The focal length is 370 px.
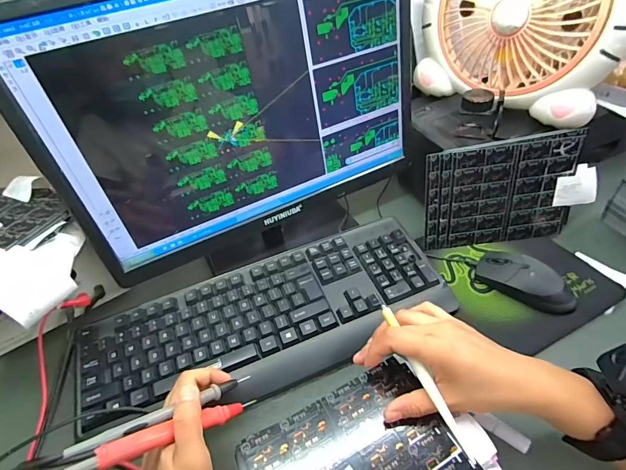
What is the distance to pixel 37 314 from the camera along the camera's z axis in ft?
1.13

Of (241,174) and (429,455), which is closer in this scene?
(429,455)

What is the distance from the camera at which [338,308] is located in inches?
17.26

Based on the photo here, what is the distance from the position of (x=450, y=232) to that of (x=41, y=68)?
85.5 cm

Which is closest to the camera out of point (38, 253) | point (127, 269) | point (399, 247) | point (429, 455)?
point (429, 455)

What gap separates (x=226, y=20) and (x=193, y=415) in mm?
741

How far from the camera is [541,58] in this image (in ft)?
1.51

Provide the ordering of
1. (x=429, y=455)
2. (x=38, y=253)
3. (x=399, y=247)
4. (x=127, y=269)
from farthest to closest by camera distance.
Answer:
(x=399, y=247)
(x=127, y=269)
(x=38, y=253)
(x=429, y=455)

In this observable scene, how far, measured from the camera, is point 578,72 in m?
0.45

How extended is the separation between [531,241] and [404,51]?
0.33m

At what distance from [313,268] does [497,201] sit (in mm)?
269

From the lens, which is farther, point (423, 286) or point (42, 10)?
point (423, 286)

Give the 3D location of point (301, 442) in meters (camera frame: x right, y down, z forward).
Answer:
(-0.010, 0.178, 0.316)

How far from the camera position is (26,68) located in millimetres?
315

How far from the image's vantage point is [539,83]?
0.48 m

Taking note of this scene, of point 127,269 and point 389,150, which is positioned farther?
point 389,150

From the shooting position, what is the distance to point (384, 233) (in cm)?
51.3

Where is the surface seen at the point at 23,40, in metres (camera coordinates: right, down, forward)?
(-0.240, -0.161, 0.305)

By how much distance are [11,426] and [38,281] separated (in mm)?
201

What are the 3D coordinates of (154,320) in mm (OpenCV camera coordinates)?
(-188, 102, 436)

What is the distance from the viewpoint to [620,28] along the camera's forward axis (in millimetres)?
409

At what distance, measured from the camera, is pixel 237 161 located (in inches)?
17.29

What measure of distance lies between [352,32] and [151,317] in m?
0.41
